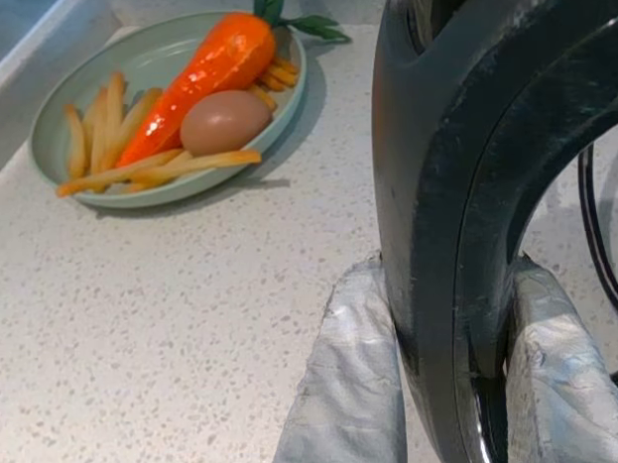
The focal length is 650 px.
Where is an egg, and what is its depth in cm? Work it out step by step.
Position in the image: (225, 120)
Opposite edges: (180, 128), (270, 113)
Span in the image = sqrt((270 - 180)^2 + (128 - 113)^2) = 91 px
True span: about 5.6 cm
Depth = focal length * true span / span in the image = 650 * 5.6 / 91 = 40.0 cm
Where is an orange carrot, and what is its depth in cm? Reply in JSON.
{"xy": [234, 53], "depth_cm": 43.1}
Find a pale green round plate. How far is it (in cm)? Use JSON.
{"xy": [151, 53], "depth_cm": 49.6}
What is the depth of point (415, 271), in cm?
9.8
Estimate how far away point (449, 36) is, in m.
0.077
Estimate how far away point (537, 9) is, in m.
0.068
